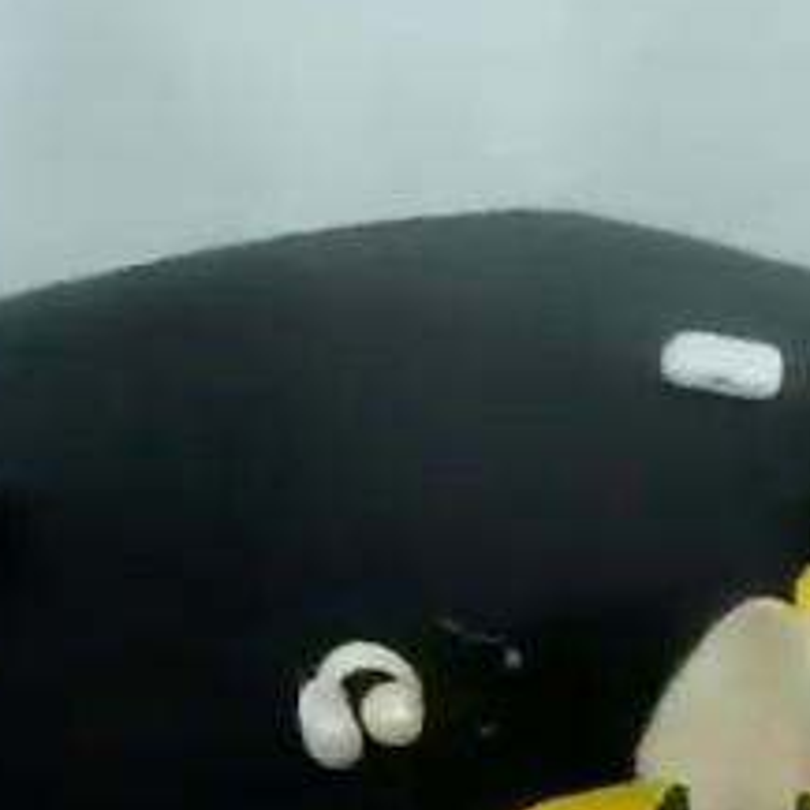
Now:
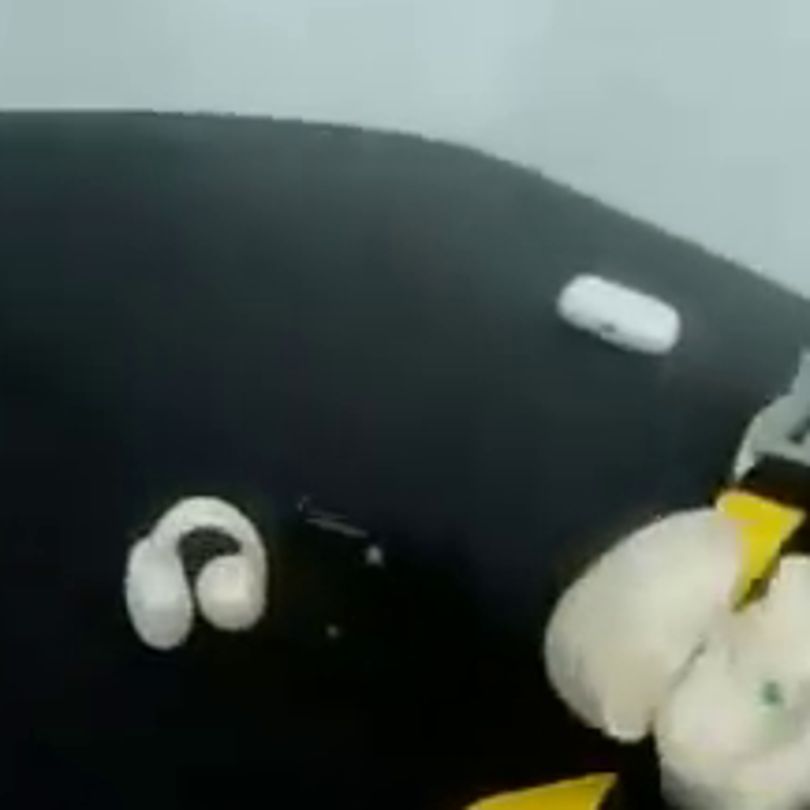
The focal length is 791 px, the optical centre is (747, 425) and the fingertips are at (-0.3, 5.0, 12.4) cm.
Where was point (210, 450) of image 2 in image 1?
[347, 584]
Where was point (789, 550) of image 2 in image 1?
out of view
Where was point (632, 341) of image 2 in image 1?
[742, 390]
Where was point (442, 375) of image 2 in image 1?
[559, 466]
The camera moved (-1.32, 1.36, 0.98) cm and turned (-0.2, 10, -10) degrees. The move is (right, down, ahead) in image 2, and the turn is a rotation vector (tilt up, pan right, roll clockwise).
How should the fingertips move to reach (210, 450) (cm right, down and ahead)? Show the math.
Same point in image 1: (347, 584)
Lens distortion: too large to triangulate
Depth by eye ~ 16.0 cm
Right of the camera ~ -13.1 cm
Down from the camera ~ 0.6 cm
Offset = (right, down, depth) - fingertips = (-13.1, 0.6, 16.0) - (-0.3, 5.0, 12.4) = (-12.8, -4.4, 3.6) cm
Between the fingers? no
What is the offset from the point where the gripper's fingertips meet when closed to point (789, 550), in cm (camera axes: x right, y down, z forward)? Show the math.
Same point in image 1: out of view, so can't triangulate
Depth by eye ~ 18.6 cm
Right of the camera = (x - centre x) * depth / focal length = (789 - 747) * 18.6 / 791 = 1.0 cm
Down from the camera = (y - centre y) * depth / focal length = (550 - 425) * 18.6 / 791 = 2.9 cm
Offset = (right, down, depth) - fingertips = (1.0, 2.9, 18.6) - (-0.3, 5.0, 12.4) = (1.3, -2.1, 6.2) cm
Between the fingers? no
